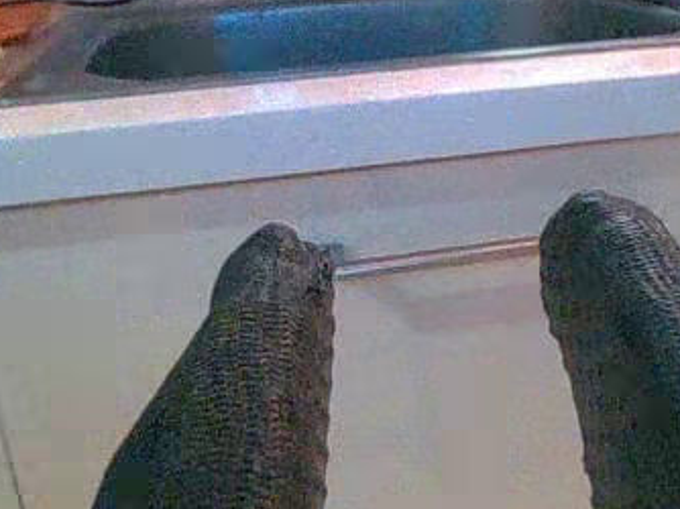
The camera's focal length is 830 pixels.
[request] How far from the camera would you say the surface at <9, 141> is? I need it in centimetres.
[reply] About 40.2cm
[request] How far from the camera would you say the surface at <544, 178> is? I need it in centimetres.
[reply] About 45.0cm
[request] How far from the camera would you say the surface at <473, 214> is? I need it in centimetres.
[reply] About 45.4cm
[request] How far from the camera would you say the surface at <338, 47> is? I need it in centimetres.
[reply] About 82.0cm
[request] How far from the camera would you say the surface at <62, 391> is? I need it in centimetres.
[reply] About 47.1cm
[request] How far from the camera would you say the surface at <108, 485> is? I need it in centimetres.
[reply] About 6.7cm
